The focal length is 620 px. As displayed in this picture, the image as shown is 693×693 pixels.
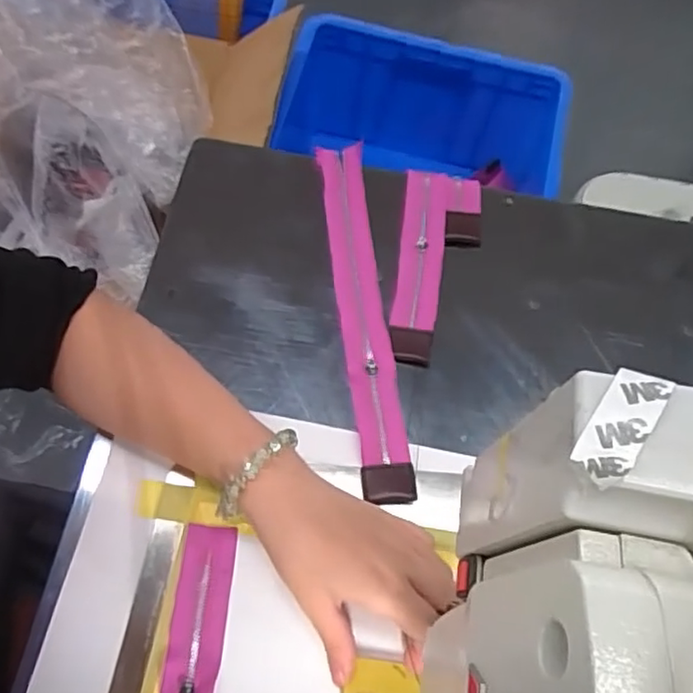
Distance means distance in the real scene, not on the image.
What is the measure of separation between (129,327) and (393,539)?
210 mm

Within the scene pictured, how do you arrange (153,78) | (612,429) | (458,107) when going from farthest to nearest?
1. (458,107)
2. (153,78)
3. (612,429)

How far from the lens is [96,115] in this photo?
685 millimetres

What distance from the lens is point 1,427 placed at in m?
0.60

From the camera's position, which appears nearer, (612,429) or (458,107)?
(612,429)

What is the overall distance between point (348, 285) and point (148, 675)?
29.2cm

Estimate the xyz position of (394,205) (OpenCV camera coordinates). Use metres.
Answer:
(0.038, -0.113, 0.507)

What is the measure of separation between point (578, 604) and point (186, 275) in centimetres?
38.1

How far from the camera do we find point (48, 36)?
2.493 ft

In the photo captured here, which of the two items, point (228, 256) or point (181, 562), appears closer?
point (181, 562)

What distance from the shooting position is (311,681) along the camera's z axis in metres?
0.36

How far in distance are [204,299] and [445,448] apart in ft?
0.68

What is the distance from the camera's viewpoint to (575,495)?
176mm

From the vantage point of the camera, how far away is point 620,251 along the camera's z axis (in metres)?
0.51

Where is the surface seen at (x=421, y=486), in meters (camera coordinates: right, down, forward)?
(0.050, 0.094, 0.419)

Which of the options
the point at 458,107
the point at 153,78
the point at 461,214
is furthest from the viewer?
the point at 458,107

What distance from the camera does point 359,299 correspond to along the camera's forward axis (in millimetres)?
474

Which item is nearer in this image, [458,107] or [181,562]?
[181,562]

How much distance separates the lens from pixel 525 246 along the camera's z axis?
1.678ft

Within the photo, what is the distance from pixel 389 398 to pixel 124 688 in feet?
0.81

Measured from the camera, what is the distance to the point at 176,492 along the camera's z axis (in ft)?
1.32

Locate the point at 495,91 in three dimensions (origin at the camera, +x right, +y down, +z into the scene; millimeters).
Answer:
(203, -350, 883)

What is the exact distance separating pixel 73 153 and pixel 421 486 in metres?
0.52
